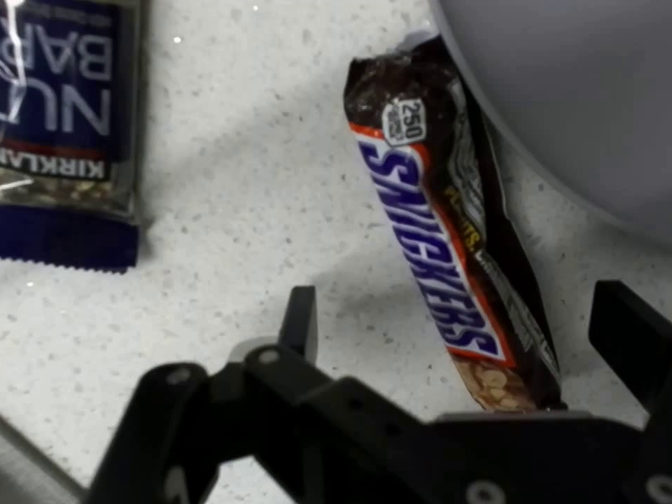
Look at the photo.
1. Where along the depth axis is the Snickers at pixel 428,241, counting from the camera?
~0.143 metres
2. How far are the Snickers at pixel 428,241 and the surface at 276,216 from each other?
~0.051 metres
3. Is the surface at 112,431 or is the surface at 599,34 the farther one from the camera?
The surface at 112,431
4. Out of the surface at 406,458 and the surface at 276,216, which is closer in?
The surface at 406,458
